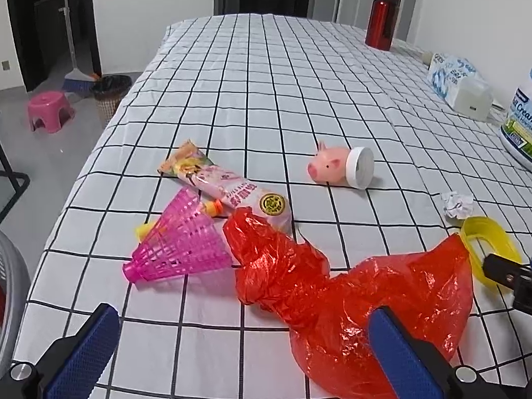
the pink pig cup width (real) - 3.4 cm.
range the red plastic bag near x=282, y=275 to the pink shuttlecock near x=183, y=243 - 6.6 cm.
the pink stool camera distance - 156.5 cm.
